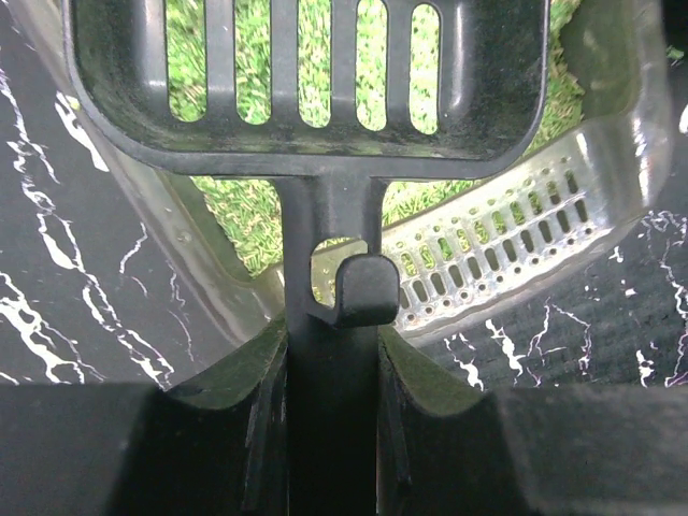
Prompt: What's the camera depth reading for the handle @ (330, 376)?
A) 5.1 centimetres
B) 9.8 centimetres
C) 18.8 centimetres
Response: B

Prompt: Which of pixel (496, 212) or pixel (661, 263) is the shorter distance from the camera?
A) pixel (496, 212)
B) pixel (661, 263)
Response: A

Prompt: how far away is pixel (139, 57) from the camera in this shot
A) 6.7 centimetres
B) 15.9 centimetres
C) 10.3 centimetres
Response: C

Prompt: Compared with pixel (428, 261), is pixel (237, 113) closer to the camera?
A) Yes
B) No
Response: A

Prompt: Checking: how far is the handle @ (330, 376) from pixel (520, 330)?
A) 25.8 centimetres
B) 9.4 centimetres
C) 15.6 centimetres
D) 5.7 centimetres
Response: A

